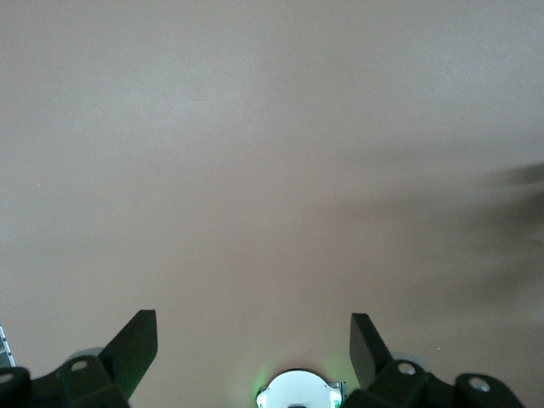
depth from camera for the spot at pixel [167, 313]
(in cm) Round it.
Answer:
70 cm
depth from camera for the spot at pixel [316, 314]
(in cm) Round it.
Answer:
68 cm
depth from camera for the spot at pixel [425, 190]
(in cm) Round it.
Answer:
61 cm
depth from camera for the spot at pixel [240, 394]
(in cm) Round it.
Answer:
74 cm
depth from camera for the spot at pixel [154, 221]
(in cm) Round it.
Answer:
65 cm
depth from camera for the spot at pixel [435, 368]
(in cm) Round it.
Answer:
70 cm
